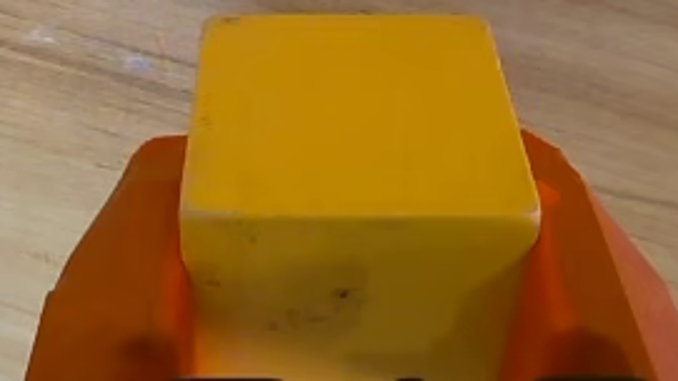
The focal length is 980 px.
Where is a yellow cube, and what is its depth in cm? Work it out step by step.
Position in the image: (359, 216)
Endpoints: (181, 210), (536, 210)
Size in the image = 536 − 181 = 355 px
Actual size ≈ 4.1 cm
Depth = focal length × actual size ÷ size in the image = 980 × 4.1 ÷ 355 = 11.3 cm
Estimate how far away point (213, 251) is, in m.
0.117
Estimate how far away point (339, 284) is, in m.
0.120
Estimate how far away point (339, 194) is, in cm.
11.5
